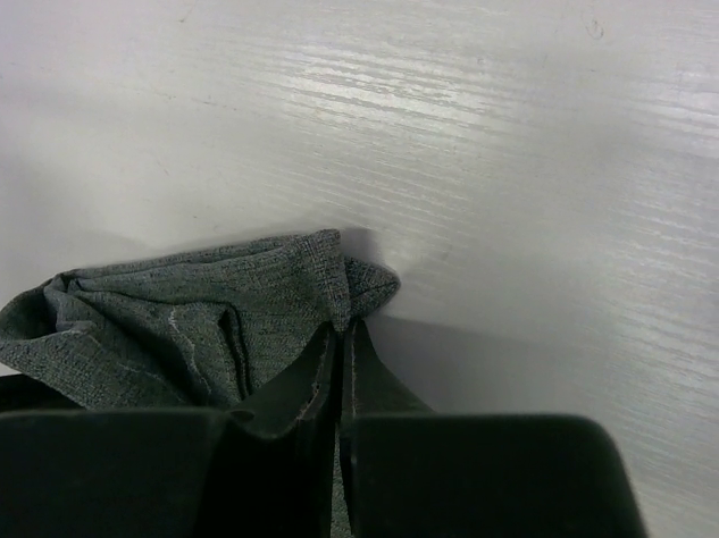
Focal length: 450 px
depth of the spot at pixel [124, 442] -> 3.2 centimetres
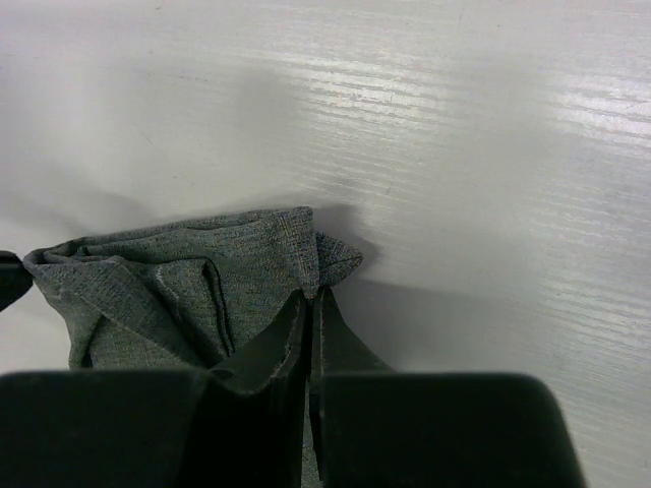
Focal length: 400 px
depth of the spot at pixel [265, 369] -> 7.7 centimetres
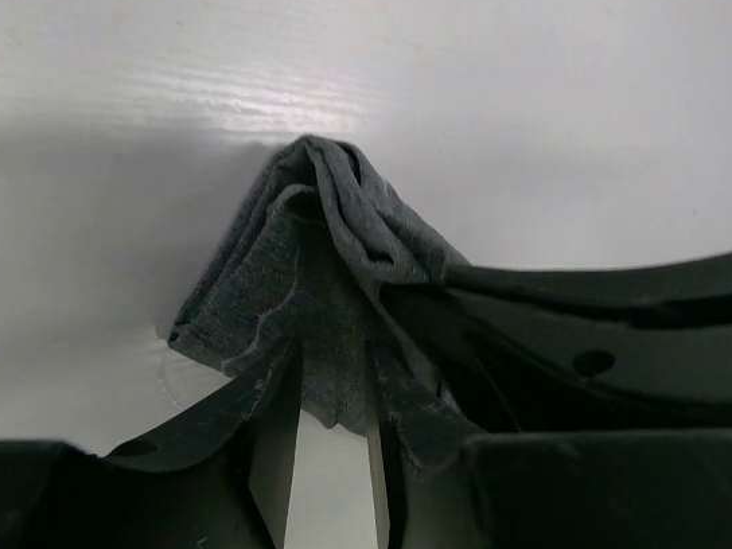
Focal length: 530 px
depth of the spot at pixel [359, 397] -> 21.2 centimetres
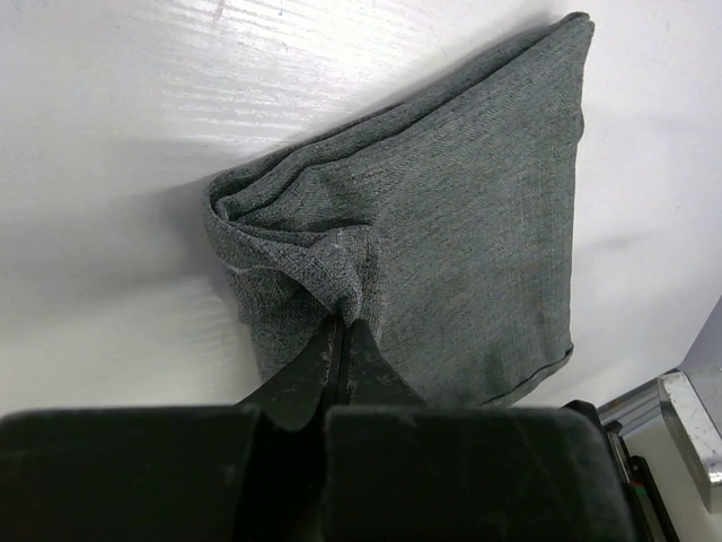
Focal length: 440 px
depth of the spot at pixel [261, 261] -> 14.8 centimetres
